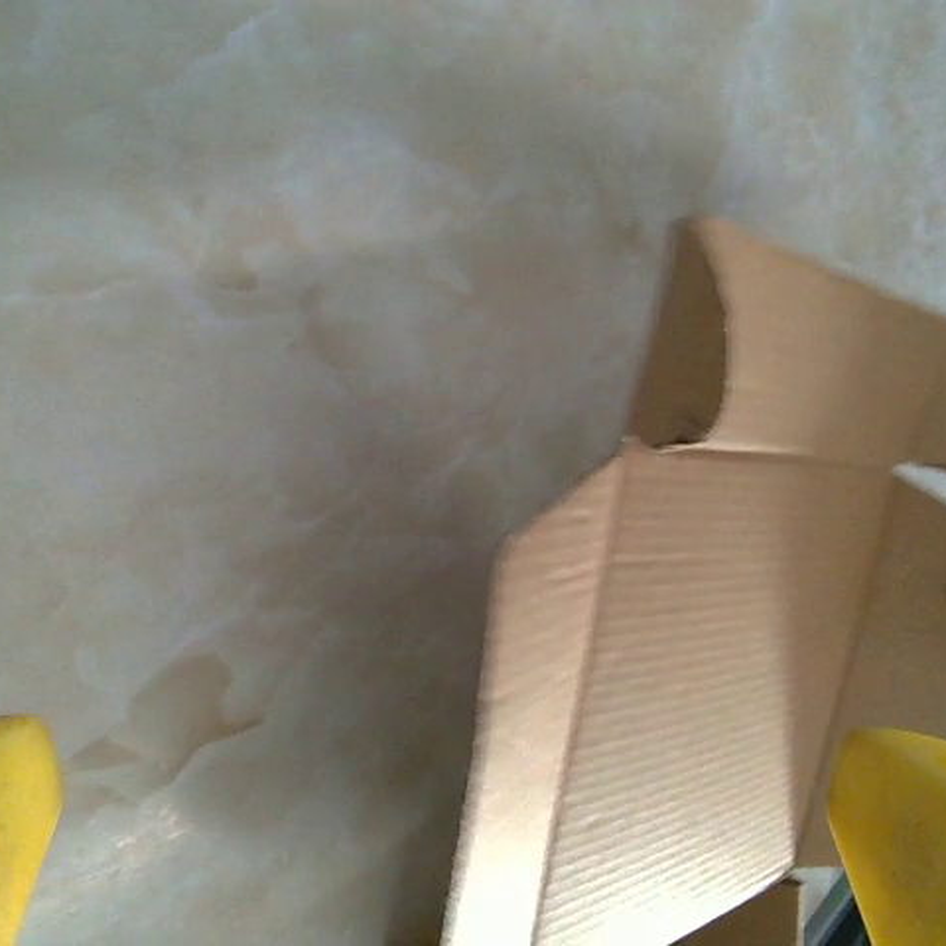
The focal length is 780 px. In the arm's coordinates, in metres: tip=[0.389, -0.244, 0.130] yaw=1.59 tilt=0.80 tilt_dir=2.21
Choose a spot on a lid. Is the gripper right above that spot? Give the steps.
Lid: pixel (708, 651)
Where the gripper would land: (137, 615)
Offset right in the picture ≈ 0.125 m
Offset up in the picture ≈ -0.013 m
Picture right, in the arm's axes = (cos(yaw), sin(yaw)) = (cos(1.59), sin(1.59)) = (-0.019, 1.000)
Picture up, in the arm's axes = (-sin(yaw), cos(yaw)) = (-1.000, -0.019)
Move = offset right × picture right + offset up × picture up = 0.125 × (-0.019, 1.000) + (-0.013) × (-1.000, -0.019) = (0.011, 0.125) m
New position = tip + move = (0.389, -0.244) + (0.011, 0.125) = (0.400, -0.119) m
Length of the move = √(0.011² + 0.125²) = 0.125 m
Lined up (within 0.02 m)? 0.125 ≥ 0.02, so no
